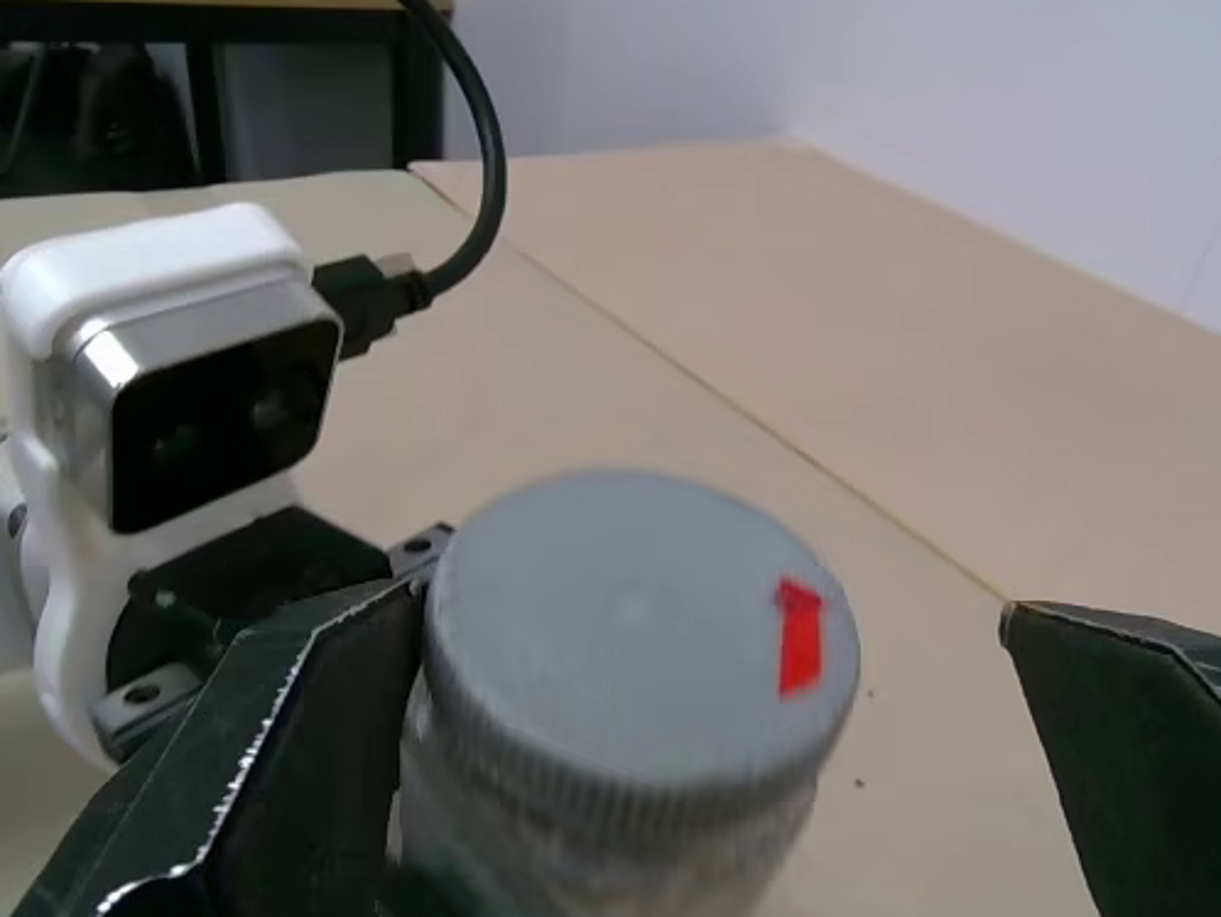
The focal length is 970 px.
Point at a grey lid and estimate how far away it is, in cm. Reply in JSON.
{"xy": [636, 636], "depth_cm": 9.8}
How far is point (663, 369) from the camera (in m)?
0.48
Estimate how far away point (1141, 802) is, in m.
0.08
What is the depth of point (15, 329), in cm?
12.8
